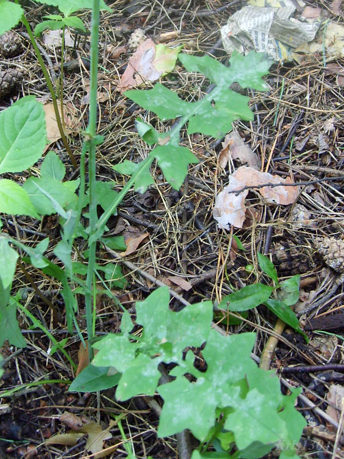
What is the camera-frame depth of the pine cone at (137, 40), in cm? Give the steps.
Edge pixels: (144, 31), (128, 47)
Real size parallel to the image plane ≈ 2.9 cm
Size in pixels = √((144 - 128)² + (47 - 31)²) = 23 px
Focal length ≈ 460 px
Distance = focal length · real size / size in pixels = 460 · 2.9 / 23 = 58.0 cm
